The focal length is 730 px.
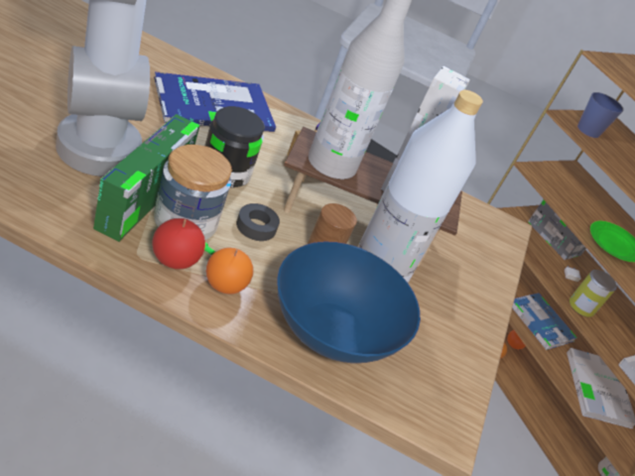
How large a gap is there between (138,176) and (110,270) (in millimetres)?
124

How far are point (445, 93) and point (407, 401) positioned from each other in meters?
0.40

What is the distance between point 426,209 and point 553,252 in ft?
4.16

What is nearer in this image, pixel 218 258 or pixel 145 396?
pixel 218 258

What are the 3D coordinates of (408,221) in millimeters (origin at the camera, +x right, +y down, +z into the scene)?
(118, -21, 943)

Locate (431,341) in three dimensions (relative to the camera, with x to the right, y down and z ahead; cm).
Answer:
(15.6, 14.2, 99.9)

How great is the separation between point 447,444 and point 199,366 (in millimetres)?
1083

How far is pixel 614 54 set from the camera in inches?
72.66

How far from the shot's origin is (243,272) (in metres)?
0.91

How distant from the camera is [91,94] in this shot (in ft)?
3.12

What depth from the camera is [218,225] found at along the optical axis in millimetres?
1034

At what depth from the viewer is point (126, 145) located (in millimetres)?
1046

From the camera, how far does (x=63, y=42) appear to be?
1.25m

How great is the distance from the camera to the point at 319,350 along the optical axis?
864mm

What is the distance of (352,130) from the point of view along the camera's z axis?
0.99m

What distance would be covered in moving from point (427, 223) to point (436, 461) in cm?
29.6

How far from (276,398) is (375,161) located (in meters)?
0.93

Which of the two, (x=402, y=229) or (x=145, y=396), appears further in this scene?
(x=145, y=396)

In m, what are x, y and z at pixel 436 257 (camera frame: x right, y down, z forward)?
(0.186, 0.030, 1.139)

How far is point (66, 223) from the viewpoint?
94.8 cm
